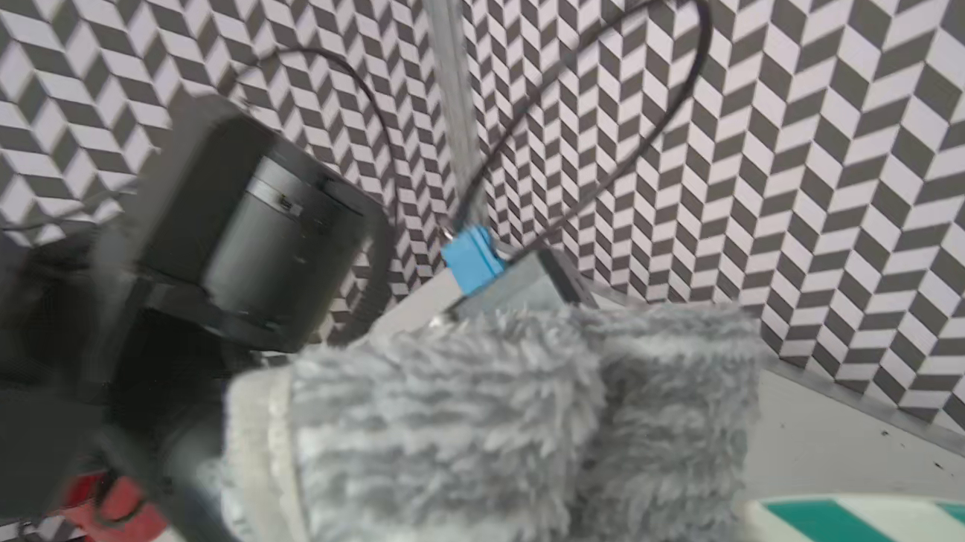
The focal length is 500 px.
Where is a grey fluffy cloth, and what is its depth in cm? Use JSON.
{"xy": [483, 479], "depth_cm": 6.4}
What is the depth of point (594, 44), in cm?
46.7
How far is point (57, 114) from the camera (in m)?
0.424
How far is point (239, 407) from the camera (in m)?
0.068
